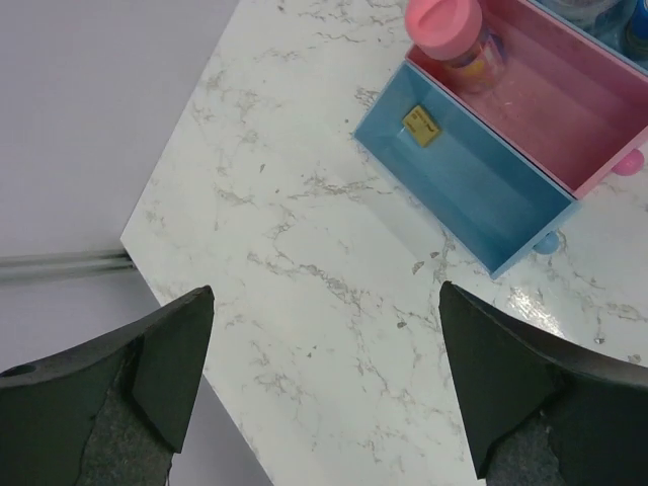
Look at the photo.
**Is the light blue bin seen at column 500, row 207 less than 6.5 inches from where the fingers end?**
no

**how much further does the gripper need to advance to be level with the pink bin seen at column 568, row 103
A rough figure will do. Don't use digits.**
eight inches

